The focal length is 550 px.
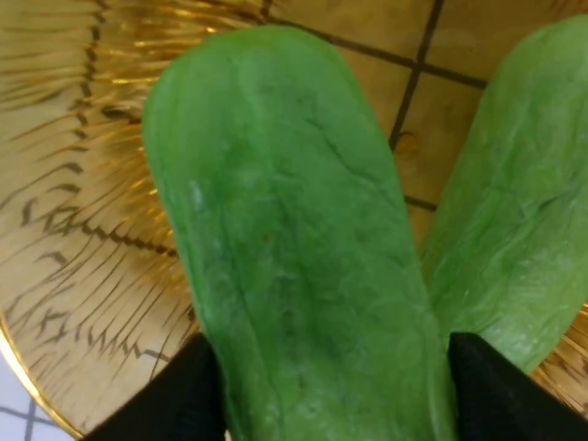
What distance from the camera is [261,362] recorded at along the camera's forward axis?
0.10 meters

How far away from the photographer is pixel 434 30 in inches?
6.52

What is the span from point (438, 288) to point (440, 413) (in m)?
0.06

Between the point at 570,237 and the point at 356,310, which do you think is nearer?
the point at 356,310

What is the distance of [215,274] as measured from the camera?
3.83 inches

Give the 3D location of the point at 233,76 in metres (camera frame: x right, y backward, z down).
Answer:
(-0.010, -0.095, -0.024)

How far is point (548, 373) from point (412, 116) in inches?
4.14

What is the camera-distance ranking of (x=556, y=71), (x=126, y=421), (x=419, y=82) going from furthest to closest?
1. (x=419, y=82)
2. (x=556, y=71)
3. (x=126, y=421)

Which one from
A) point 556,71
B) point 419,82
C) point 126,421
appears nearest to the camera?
point 126,421

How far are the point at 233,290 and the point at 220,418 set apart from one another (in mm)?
28

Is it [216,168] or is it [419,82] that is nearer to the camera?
[216,168]

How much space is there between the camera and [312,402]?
0.10m

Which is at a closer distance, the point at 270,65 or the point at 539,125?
the point at 270,65

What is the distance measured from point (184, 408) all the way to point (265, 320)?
2.0 centimetres

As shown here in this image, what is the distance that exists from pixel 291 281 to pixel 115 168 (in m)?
0.10

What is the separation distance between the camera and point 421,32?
166 millimetres

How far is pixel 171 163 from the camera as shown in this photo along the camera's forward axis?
0.10m

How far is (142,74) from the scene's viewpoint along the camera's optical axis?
17.4cm

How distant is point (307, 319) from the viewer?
0.318 ft

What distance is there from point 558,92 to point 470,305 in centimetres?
5.8

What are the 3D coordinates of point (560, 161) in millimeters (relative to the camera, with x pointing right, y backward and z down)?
(67, -137, -15)

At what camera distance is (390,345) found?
97 millimetres

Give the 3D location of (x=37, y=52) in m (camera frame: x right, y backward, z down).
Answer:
(-0.073, -0.164, -0.048)
